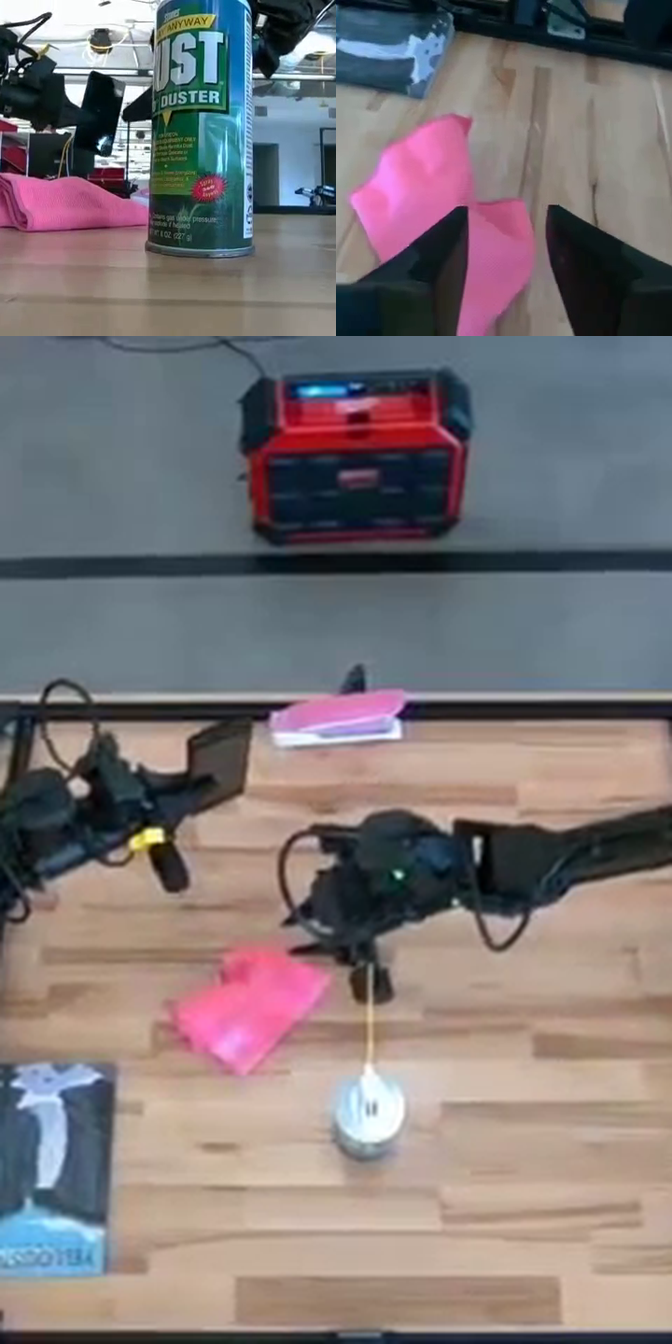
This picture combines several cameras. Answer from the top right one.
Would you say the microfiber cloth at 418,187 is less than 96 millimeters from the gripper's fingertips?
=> Nope
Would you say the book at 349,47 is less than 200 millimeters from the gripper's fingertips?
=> Nope
